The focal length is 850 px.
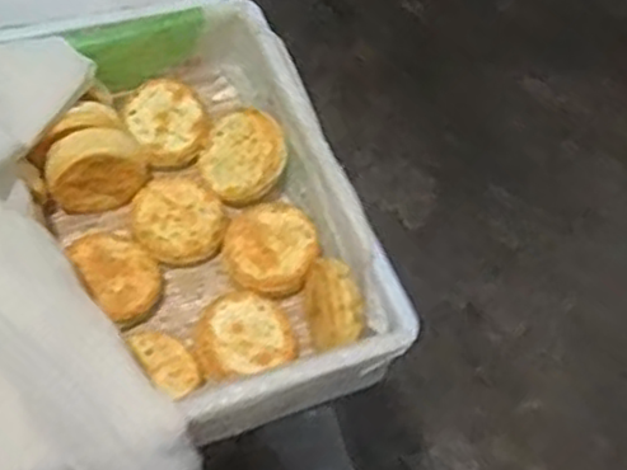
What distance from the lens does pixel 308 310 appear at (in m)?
0.840

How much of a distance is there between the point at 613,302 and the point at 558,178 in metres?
0.321

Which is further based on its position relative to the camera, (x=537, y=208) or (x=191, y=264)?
(x=537, y=208)

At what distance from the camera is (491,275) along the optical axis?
6.419 feet

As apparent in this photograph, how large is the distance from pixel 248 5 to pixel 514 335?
3.869 feet

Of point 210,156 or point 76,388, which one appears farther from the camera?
point 210,156

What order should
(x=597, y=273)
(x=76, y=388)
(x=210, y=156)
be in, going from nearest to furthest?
(x=76, y=388) → (x=210, y=156) → (x=597, y=273)

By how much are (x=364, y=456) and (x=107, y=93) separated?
3.531ft

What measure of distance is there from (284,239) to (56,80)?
27.3 centimetres

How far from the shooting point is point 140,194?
86.7cm

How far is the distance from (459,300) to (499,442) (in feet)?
1.103

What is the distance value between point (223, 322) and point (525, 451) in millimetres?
1073

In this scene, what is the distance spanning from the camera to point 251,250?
85.0 centimetres

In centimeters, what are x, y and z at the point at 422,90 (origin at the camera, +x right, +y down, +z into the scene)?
(27.3, -37.8, 223.0)

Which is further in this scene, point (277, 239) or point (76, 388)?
point (277, 239)

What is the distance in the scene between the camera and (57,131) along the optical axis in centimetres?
82.3

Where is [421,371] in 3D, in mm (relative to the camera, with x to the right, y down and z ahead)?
(213, 278, 1818)

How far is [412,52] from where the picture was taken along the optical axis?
2.293 meters

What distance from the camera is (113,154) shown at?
0.823 metres

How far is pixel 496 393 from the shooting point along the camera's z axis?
1783mm

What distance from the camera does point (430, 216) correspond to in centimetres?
197.6

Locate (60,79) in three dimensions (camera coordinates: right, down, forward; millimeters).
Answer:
(-247, -152, 793)

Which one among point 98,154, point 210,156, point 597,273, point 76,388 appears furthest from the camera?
point 597,273
